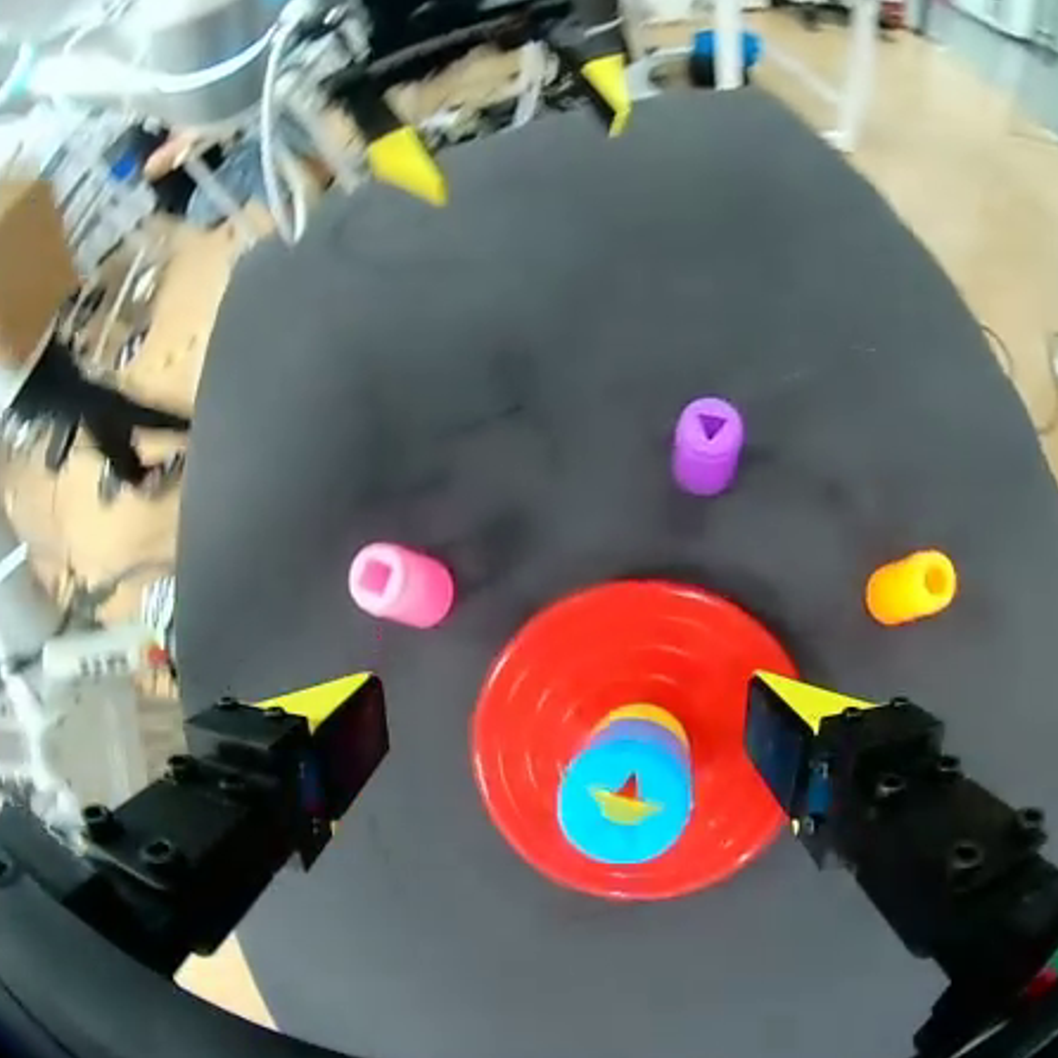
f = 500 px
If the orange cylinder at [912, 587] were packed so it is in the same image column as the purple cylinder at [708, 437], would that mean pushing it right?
no
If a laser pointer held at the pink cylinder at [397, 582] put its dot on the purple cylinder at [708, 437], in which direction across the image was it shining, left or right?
right
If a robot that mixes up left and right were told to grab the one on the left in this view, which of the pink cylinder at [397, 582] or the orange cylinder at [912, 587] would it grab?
the orange cylinder
